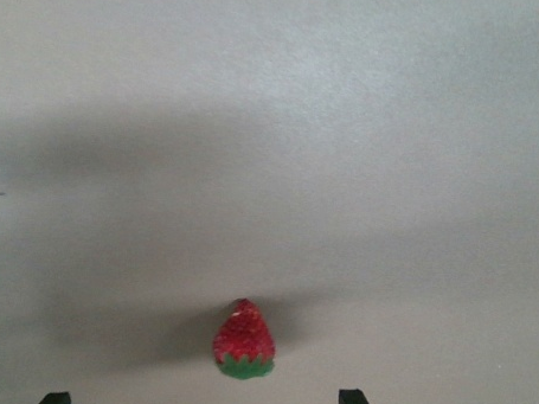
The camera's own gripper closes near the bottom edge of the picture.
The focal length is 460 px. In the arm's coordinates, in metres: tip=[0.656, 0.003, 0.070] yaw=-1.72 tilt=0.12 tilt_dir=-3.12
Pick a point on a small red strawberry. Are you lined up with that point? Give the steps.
Small red strawberry: pixel (242, 346)
Spot straight below the gripper: (210, 313)
Error right in the image ~ 0.016 m
Error up in the image ~ -0.010 m
Image right, in the arm's axes = (cos(yaw), sin(yaw)) = (cos(-1.72), sin(-1.72)) = (-0.149, -0.989)
Image up, in the arm's axes = (-sin(yaw), cos(yaw)) = (0.989, -0.149)
Move = error right * image right + error up * image up = 0.016 * (-0.149, -0.989) + (-0.010) * (0.989, -0.149) = (-0.012, -0.014) m
Target = tip + move = (0.656, 0.003) + (-0.012, -0.014) = (0.644, -0.011) m
Length of the move = sqrt((-0.012)**2 + (-0.014)**2) = 0.018 m
Lined up (within 0.02 m)? 0.018 < 0.02, so yes
